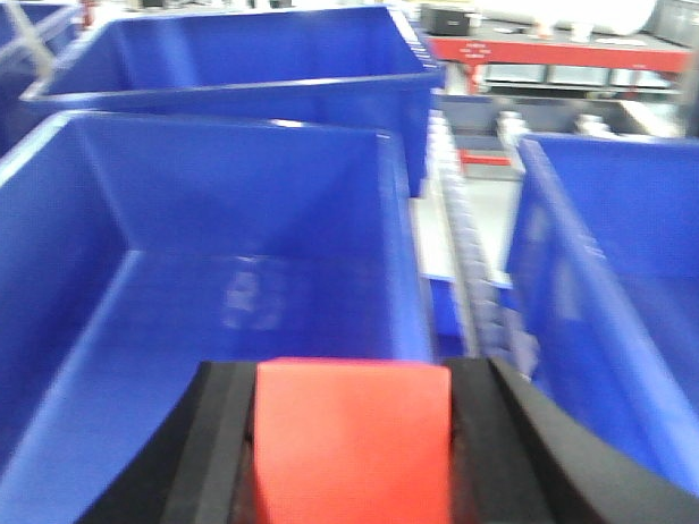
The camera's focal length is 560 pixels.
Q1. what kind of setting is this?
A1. It looks like an indoor work area with open bins set out side by side.

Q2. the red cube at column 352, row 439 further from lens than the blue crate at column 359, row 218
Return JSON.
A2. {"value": false}

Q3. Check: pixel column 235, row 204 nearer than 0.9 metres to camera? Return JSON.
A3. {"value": true}

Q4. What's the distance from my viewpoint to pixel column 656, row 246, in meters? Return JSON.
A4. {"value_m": 0.654}

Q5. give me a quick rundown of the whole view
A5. A dark gripper at the bottom edge is holding a red object over an open blue bin that looks mostly empty. More blue bins sit to the right and behind it. Some metal framing and a red horizontal bar show in the background.

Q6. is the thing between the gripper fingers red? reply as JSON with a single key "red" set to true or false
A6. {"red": true}

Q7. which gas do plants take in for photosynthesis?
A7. Carbon dioxide

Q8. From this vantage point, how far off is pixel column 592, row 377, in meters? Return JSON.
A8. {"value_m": 0.426}

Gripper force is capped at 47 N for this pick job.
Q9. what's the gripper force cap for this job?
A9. 47 N

